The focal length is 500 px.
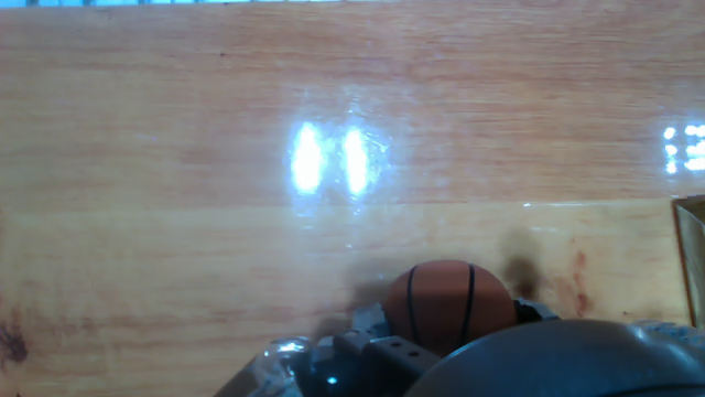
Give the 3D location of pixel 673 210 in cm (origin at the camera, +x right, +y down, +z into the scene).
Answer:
(24.7, 0.7, 39.4)

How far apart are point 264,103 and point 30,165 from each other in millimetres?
190

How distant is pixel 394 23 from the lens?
1.304ft

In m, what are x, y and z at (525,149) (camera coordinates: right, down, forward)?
(0.131, -0.041, 0.395)

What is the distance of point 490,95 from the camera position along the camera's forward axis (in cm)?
39.6

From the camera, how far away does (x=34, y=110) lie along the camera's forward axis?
393mm

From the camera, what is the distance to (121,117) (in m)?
0.39

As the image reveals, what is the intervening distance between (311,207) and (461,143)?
0.423 ft

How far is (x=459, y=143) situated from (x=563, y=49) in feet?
0.37

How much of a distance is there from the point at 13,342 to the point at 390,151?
329mm

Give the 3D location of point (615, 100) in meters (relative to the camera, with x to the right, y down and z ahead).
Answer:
(0.202, -0.080, 0.397)

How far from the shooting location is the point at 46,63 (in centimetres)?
39.4

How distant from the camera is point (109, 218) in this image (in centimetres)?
39.1

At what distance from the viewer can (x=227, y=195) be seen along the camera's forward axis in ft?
1.29

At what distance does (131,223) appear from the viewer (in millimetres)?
391

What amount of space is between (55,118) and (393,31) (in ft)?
0.90

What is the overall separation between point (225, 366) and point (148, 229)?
0.12m

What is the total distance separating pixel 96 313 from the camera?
389 mm
